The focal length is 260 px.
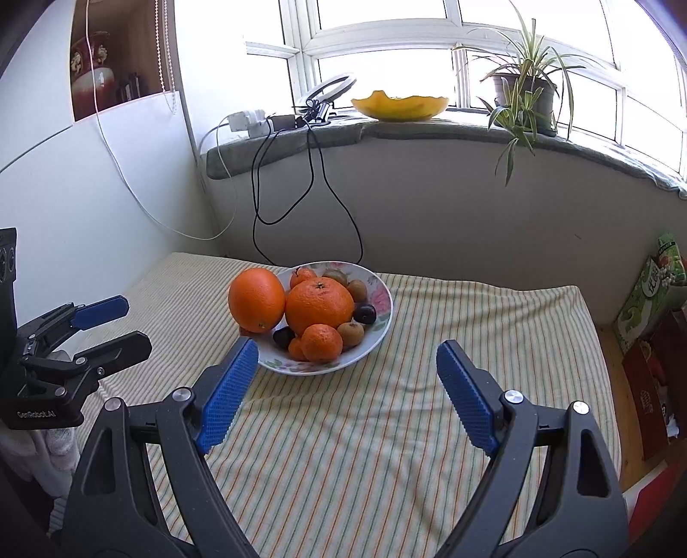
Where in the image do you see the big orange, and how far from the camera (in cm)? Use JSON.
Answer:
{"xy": [256, 299], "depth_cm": 25.2}

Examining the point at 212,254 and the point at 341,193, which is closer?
the point at 341,193

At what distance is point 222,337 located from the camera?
31.5cm

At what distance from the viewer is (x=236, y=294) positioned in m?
0.256

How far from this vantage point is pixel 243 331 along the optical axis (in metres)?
0.277

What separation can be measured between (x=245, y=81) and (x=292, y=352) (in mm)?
856

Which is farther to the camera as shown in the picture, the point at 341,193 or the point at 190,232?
the point at 190,232

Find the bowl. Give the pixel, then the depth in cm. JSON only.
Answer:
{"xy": [382, 318], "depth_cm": 27.5}

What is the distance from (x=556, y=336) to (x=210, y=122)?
2.851 ft

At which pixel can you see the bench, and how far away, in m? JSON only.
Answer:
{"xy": [387, 429], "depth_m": 0.199}

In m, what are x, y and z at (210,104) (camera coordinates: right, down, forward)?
(-0.379, -0.468, 0.562)

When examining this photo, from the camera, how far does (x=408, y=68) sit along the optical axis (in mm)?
898

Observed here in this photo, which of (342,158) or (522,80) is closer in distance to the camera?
(522,80)

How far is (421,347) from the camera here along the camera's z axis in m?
0.268

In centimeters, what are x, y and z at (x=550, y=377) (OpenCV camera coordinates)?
(21.2, 10.9, 19.5)

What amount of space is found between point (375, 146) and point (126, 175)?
535 millimetres

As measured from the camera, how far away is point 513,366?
0.222 m

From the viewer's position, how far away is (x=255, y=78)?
778mm

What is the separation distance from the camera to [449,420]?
195 mm

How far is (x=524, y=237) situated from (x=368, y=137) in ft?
1.183
